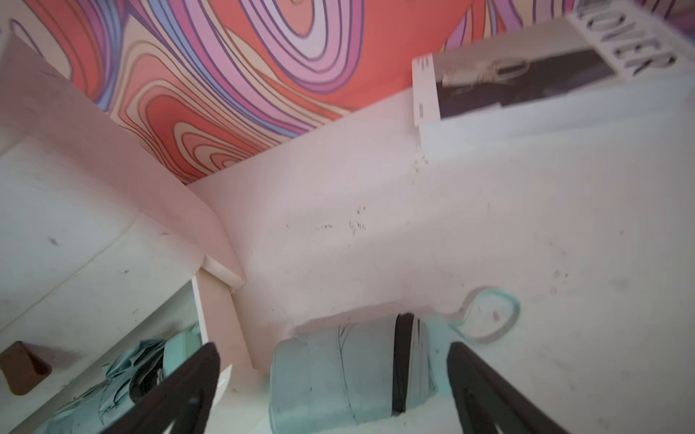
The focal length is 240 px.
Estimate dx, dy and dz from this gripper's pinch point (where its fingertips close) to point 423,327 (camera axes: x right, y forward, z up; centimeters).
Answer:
(7.4, 11.2, -3.8)

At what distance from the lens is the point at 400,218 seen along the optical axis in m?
0.297

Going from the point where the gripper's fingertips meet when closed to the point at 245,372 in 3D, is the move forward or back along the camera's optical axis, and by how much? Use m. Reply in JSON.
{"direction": "forward", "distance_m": 0.116}

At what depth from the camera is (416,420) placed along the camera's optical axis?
0.193 meters

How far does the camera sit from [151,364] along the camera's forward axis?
0.833 feet

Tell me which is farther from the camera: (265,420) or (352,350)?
(265,420)

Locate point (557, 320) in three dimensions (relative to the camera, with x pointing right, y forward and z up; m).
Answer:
(0.177, 0.194, -0.077)

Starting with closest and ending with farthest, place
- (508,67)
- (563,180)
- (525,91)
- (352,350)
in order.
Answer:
(352,350) < (563,180) < (525,91) < (508,67)

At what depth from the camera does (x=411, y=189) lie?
1.032 feet

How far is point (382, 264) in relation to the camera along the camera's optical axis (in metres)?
0.273

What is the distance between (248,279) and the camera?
12.98 inches

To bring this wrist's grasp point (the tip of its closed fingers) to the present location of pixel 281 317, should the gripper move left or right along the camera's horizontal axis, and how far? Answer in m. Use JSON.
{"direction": "left", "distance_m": 0.063}

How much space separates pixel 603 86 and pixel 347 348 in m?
0.356

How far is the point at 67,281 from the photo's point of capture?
0.200 metres

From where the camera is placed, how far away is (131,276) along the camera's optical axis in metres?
0.228

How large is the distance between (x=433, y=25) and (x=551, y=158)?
0.302m

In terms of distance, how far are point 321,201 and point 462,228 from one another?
7.49 inches

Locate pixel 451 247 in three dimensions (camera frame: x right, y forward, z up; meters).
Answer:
(0.122, 0.255, -0.030)

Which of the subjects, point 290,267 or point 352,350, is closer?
point 352,350

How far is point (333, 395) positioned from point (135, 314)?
214mm

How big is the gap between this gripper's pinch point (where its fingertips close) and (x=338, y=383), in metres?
0.122

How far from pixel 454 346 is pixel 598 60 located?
36.7cm

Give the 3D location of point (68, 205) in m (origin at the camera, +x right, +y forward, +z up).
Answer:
(-0.198, 0.180, 0.007)

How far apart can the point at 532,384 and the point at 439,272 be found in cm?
10.0

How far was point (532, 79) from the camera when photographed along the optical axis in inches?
11.40

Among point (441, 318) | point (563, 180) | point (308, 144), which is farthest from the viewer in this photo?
point (308, 144)

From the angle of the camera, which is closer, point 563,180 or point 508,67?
point 563,180
